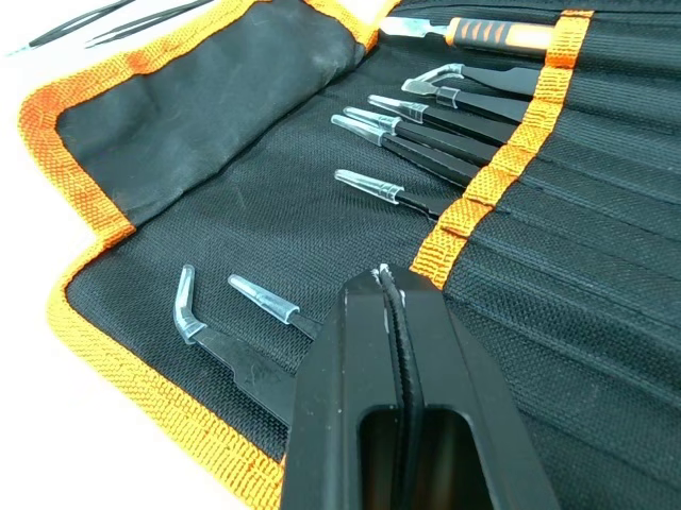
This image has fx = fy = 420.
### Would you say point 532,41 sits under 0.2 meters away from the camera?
yes

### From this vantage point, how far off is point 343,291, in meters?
The depth is 0.089 meters.

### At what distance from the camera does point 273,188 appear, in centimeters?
14.2 centimeters, roughly.

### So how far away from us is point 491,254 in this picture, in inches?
Around 4.1 inches.

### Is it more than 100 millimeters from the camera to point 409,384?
no

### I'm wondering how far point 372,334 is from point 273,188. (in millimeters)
Just about 86 millimeters.

